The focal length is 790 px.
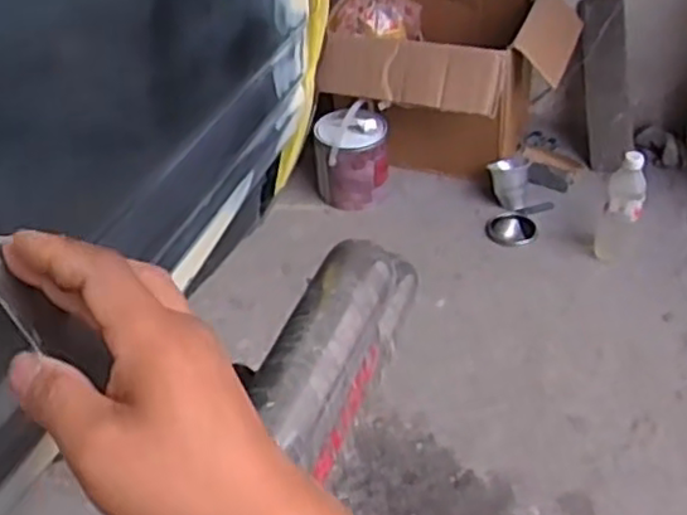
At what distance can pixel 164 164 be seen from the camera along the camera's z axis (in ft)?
1.575

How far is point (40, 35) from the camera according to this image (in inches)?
13.82

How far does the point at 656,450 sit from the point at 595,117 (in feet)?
2.817

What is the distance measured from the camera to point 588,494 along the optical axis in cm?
116.2

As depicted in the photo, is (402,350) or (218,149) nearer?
(218,149)

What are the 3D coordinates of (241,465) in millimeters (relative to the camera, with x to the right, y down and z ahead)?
(-38, 75, 297)

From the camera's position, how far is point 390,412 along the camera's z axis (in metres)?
1.281

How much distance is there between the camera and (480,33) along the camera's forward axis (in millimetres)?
1794

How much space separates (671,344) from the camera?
4.542 feet

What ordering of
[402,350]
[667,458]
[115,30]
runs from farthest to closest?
[402,350]
[667,458]
[115,30]

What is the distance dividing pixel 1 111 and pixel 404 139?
5.012 ft

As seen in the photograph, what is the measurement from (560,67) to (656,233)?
0.390 meters

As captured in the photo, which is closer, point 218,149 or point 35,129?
point 35,129

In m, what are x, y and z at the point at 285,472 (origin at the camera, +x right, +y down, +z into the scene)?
(-0.023, 0.081, 0.311)

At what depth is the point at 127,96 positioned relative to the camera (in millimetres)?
427

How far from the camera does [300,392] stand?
63.1 centimetres

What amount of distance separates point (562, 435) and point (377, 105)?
29.23 inches

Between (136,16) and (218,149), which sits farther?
(218,149)

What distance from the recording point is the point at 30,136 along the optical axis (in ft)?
1.159

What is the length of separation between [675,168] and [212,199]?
4.813 feet

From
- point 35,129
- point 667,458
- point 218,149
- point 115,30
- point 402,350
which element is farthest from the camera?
point 402,350

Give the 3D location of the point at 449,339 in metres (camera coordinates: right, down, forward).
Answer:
(0.183, 0.140, 1.421)

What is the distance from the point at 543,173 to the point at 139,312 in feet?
5.120
